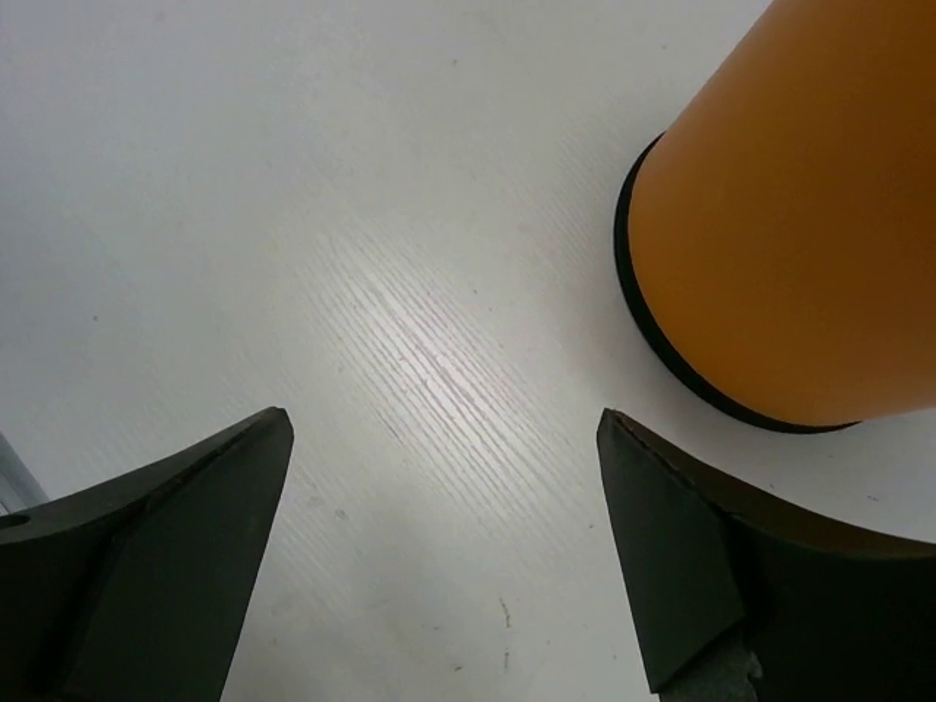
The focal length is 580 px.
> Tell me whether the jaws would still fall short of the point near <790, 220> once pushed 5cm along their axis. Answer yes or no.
yes
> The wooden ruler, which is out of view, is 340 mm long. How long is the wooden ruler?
The wooden ruler is 340 mm long.
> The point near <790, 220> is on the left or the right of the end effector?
right
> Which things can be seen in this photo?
An orange object with a black rim, two dark gripper fingers and a pale, marked surface are in view.
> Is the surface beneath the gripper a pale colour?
Yes, it is.
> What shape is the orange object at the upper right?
It is rounded, like a cylinder or a cup.
